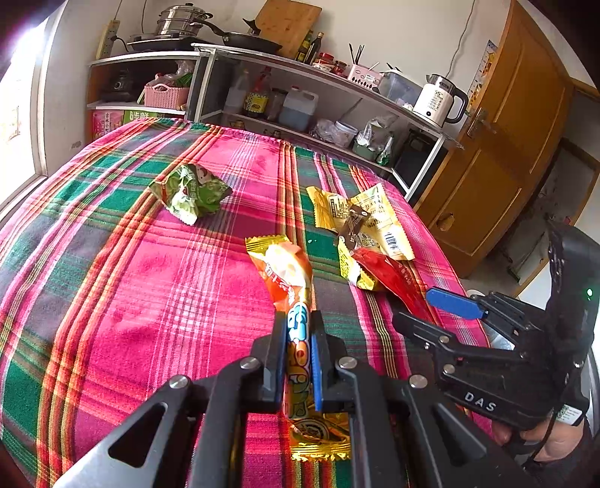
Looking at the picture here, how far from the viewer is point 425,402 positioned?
53 mm

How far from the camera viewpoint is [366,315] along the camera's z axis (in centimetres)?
17.6

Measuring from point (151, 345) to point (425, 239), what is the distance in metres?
0.378

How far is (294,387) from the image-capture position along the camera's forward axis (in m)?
0.088

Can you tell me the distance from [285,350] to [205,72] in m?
1.001

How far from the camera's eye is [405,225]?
1.102 ft

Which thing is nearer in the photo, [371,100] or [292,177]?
[292,177]

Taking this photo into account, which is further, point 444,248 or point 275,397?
point 444,248

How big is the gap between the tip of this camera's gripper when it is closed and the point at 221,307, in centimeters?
4.9

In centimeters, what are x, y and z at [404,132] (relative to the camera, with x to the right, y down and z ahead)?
(63.5, -74.1, 110.6)

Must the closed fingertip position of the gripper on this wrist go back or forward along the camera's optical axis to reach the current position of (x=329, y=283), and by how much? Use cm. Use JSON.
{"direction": "forward", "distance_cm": 5.8}

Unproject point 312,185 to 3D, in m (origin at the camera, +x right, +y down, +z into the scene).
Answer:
(0.023, -0.104, 0.316)

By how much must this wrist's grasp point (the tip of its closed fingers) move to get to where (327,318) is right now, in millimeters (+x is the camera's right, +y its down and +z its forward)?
(23, 9, 32)

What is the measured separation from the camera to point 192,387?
6.5 cm

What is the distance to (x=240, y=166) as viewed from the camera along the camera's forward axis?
0.285 meters

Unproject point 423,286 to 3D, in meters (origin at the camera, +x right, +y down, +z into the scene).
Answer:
(0.145, 0.032, 0.234)

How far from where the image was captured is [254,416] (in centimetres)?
9.9

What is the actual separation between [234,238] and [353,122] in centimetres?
126.1

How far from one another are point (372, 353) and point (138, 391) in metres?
0.153

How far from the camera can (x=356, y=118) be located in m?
1.110

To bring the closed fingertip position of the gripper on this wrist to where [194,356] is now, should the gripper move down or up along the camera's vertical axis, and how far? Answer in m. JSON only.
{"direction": "down", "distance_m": 0.020}

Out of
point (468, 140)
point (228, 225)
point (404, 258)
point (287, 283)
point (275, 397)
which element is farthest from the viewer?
point (468, 140)

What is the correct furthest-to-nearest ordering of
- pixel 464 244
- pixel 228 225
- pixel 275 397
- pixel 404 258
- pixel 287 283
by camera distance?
pixel 464 244, pixel 404 258, pixel 228 225, pixel 287 283, pixel 275 397

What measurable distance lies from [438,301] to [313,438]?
6.51 inches

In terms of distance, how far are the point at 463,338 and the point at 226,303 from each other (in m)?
0.244

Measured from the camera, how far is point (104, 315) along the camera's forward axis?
0.331ft

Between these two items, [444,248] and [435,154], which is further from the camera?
[444,248]
